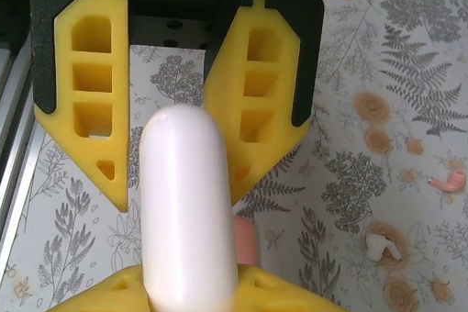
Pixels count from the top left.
Operator: If the white earbud at pixel (380, 246) gets towed away from the middle of the image, which side goes first, left or right?
[1] right [2] left
Robot: [1]
Operator: When the coral-pink earbud at pixel (449, 183) is dragged toward the photo's centre, which side of it leads, left or right?
[1] right [2] left
Robot: [2]
